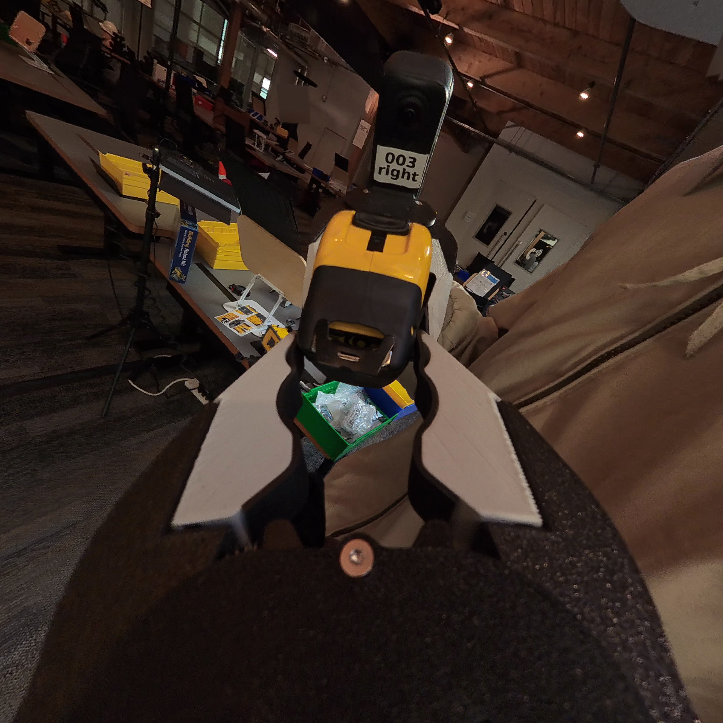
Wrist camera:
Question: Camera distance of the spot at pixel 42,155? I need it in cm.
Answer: Depth: 249.6cm.

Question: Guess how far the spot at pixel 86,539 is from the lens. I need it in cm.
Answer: I'd say 102.4cm.

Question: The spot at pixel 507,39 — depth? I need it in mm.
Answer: Roughly 3647mm from the viewpoint.

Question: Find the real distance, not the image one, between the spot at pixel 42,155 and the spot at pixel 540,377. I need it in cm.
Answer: Roughly 395.6cm in a straight line.

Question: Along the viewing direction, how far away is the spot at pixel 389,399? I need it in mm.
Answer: Roughly 1094mm from the viewpoint.

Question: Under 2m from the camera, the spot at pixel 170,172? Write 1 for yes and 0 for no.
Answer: 1

